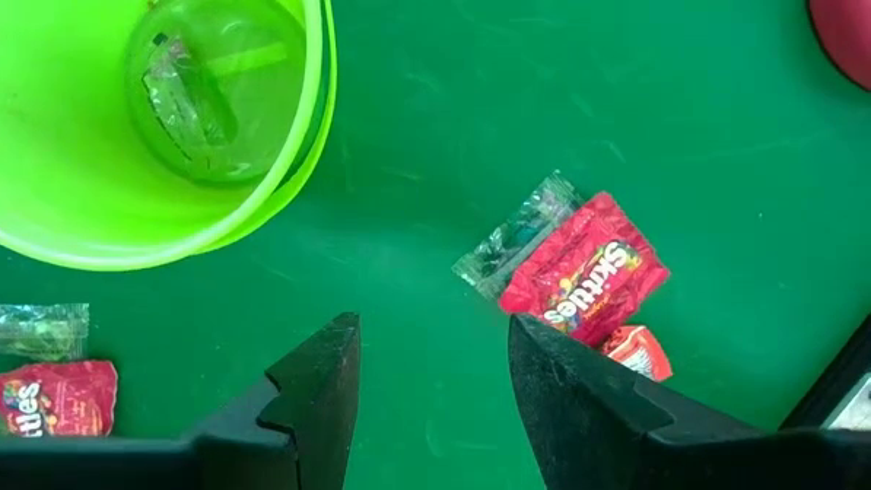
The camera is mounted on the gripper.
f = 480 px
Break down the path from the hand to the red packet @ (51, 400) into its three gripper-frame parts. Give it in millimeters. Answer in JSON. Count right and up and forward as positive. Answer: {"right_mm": -218, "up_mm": -120, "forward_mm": 135}
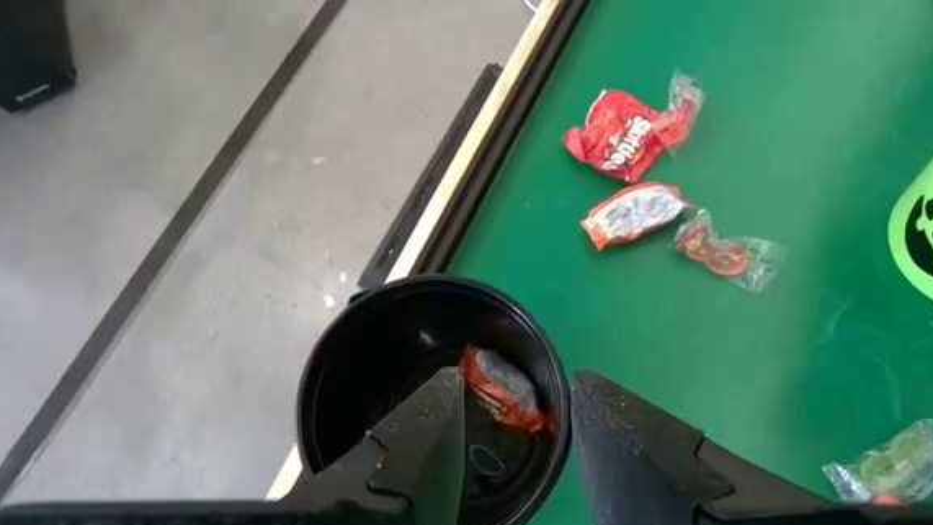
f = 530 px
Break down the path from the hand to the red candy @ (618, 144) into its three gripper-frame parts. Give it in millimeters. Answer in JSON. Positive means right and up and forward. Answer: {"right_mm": 105, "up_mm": 28, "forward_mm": 342}
